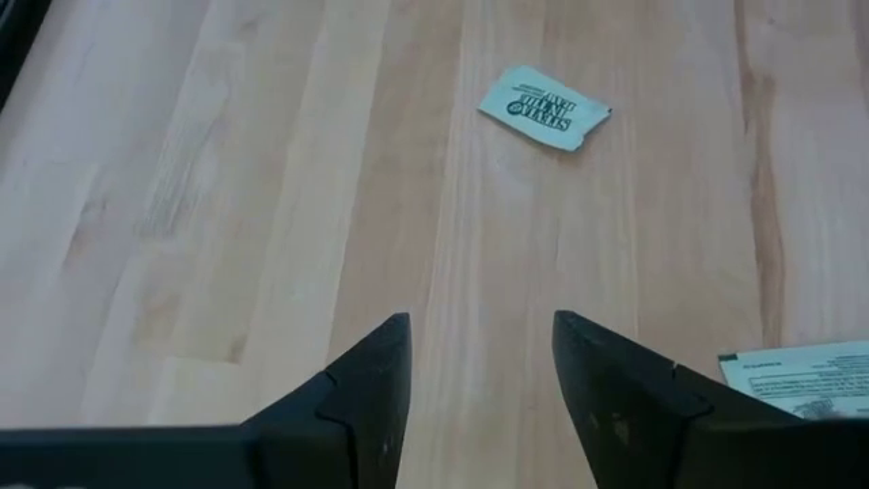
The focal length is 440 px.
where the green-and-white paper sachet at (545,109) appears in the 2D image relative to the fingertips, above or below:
above
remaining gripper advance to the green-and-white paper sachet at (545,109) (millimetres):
139
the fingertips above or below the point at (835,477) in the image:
above
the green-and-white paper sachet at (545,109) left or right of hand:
right
